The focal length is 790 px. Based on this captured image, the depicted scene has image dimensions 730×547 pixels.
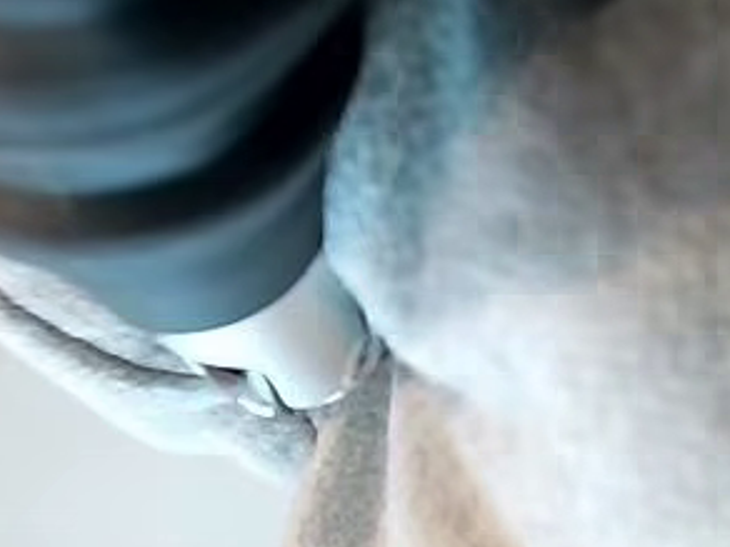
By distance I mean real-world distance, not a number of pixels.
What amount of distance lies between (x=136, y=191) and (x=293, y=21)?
24mm

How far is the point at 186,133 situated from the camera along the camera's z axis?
72mm

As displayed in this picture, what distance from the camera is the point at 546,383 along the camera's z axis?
3.30 inches

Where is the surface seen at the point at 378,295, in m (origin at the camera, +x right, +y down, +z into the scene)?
(0.001, 0.002, 0.078)

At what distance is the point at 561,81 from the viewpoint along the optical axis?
68 mm

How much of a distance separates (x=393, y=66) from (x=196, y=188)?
0.020 meters

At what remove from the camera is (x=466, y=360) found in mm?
90

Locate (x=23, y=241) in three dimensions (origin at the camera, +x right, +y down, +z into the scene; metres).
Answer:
(-0.037, -0.004, 0.087)

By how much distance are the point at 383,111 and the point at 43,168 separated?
0.036 meters

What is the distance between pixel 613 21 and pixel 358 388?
0.151 feet

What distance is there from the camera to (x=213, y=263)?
74 millimetres

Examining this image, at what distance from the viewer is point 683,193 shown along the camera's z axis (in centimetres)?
7.2

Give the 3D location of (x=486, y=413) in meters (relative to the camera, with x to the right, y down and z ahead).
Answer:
(0.014, 0.016, 0.091)

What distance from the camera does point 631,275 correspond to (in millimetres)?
75

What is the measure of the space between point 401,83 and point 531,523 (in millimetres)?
54

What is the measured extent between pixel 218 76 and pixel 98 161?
0.017m

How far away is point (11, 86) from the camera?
0.071 m

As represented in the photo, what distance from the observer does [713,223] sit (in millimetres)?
71
